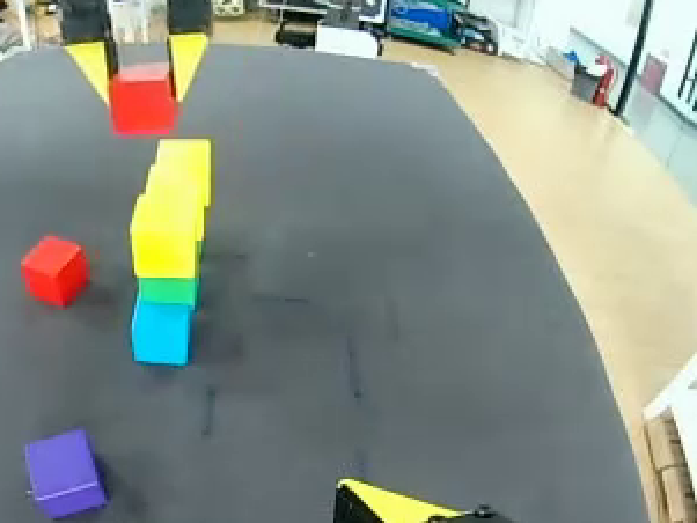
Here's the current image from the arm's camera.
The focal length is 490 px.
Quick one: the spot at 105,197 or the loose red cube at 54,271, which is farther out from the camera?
The spot at 105,197
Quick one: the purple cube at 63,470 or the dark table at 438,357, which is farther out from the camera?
The dark table
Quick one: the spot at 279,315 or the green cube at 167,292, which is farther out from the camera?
The spot at 279,315
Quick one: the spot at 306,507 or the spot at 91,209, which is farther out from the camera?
The spot at 91,209
